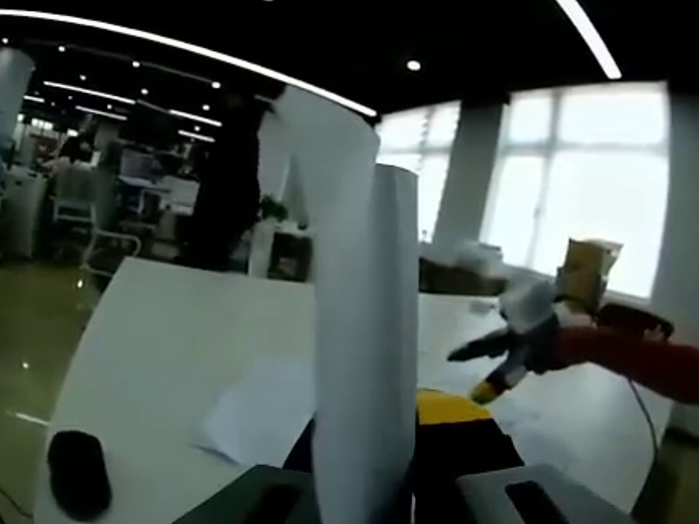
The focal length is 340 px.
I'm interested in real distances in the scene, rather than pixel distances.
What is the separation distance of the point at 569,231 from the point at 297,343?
101.01 inches

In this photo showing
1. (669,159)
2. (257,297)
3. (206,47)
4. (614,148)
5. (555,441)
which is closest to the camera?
(555,441)

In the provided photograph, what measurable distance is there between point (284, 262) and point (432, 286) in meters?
2.068

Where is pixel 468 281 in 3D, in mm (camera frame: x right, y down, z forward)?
(992, 171, 2702)

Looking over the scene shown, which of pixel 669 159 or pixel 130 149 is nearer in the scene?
pixel 669 159

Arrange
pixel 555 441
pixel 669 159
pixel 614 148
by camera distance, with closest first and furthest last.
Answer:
pixel 555 441 < pixel 669 159 < pixel 614 148

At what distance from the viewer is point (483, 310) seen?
1.457m

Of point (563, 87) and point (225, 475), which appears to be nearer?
point (225, 475)

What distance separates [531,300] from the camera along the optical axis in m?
0.405

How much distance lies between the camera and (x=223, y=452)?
311mm

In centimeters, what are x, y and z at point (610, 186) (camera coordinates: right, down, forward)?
(205.1, -56.4, 204.7)

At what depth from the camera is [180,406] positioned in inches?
14.40

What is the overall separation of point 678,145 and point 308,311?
2.785 m

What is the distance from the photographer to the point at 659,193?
1664 millimetres

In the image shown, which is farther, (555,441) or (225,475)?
(555,441)

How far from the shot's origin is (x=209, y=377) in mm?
457

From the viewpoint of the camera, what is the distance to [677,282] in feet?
4.956

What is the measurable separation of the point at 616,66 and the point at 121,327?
2.989 metres

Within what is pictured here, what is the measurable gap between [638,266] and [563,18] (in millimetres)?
2144

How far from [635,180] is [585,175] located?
0.468 meters

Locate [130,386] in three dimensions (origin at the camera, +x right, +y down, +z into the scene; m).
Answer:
(-0.296, 0.170, 0.359)

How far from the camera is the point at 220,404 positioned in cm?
40.0

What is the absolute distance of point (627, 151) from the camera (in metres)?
1.903
